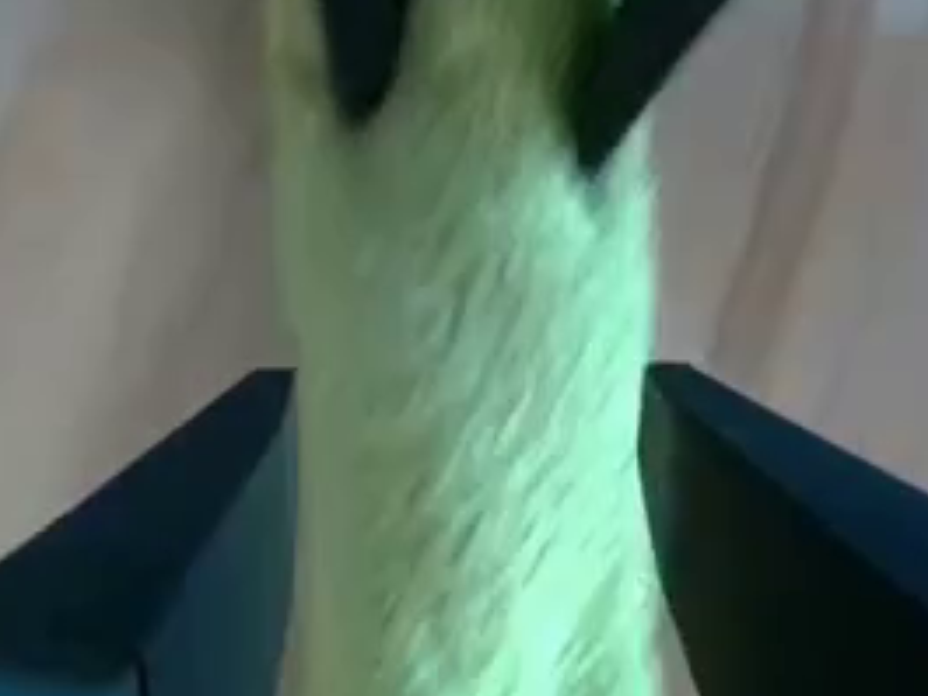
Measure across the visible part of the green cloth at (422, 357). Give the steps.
Physical size ≈ 5.0 cm
Opposite edges: (299, 363), (649, 347)
Size in pixels = √((649 − 299)² + (363 − 347)²) = 350 px
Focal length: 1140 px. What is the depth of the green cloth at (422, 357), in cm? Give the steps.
Distance from the camera = focal length × physical size ÷ size in pixels = 1140 × 5.0 ÷ 350 = 16.3 cm
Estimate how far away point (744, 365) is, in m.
0.17
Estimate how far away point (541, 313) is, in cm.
15.5
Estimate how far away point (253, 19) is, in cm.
19.1
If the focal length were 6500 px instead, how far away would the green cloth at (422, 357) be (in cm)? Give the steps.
Distance from the camera = focal length × physical size ÷ size in pixels = 6500 × 5.0 ÷ 350 = 92.9 cm
